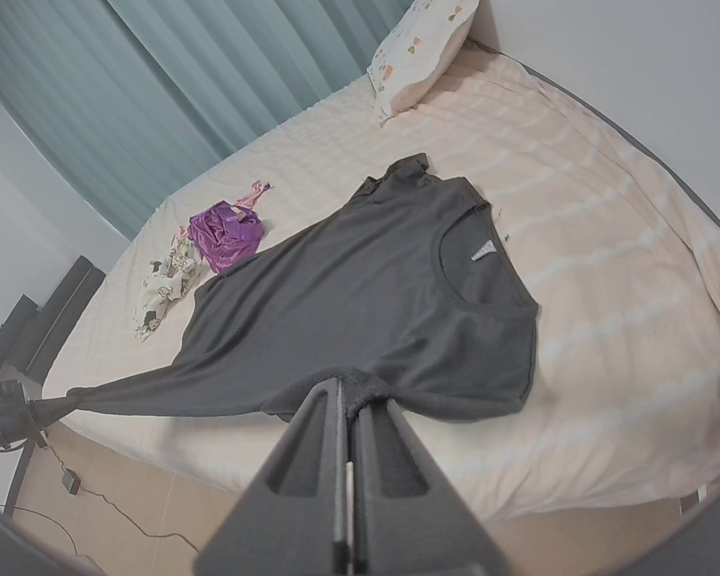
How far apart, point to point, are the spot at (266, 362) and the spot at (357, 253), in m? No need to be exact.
~0.21 m

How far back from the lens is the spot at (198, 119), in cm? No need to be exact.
~157 cm

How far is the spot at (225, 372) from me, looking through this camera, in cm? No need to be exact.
~43 cm

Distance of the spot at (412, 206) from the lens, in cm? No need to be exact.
~44 cm

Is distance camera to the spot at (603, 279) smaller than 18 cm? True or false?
false

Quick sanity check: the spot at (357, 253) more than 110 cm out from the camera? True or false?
false

